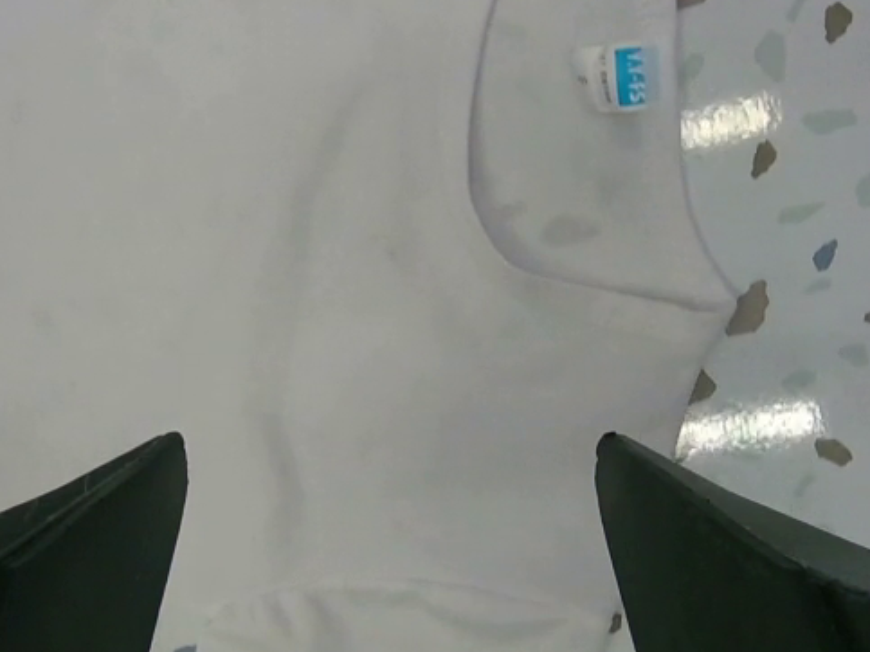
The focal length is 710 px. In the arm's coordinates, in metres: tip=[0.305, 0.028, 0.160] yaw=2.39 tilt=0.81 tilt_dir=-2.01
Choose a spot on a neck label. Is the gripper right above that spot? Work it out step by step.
Neck label: pixel (625, 74)
Where the gripper would land: (503, 368)
Offset right in the picture: about 0.045 m
Offset up in the picture: about 0.112 m
Picture right, in the arm's axes = (cos(yaw), sin(yaw)) = (cos(2.39), sin(2.39)) = (-0.731, 0.683)
Picture up, in the arm's axes = (-sin(yaw), cos(yaw)) = (-0.683, -0.731)
Move = offset right * picture right + offset up * picture up = 0.045 * (-0.731, 0.683) + 0.112 * (-0.683, -0.731) = (-0.109, -0.051) m
New position = tip + move = (0.305, 0.028) + (-0.109, -0.051) = (0.196, -0.023) m
Length of the move = sqrt((-0.109)^2 + (-0.051)^2) = 0.120 m
Lined up (within 0.02 m)? 0.120 >= 0.02, so no
